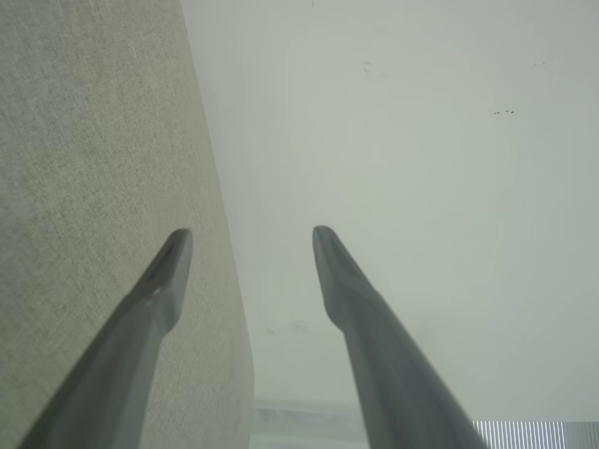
measured depth of the wall seen at (430, 188)	663 millimetres
dist the wall seen at (430, 188) to the surface at (53, 324)	669 millimetres
the surface at (137, 202) depth from viewpoint	193 millimetres
distance between the surface at (137, 202) and the surface at (475, 348)	1036 millimetres
measured depth of the surface at (0, 403)	108 millimetres
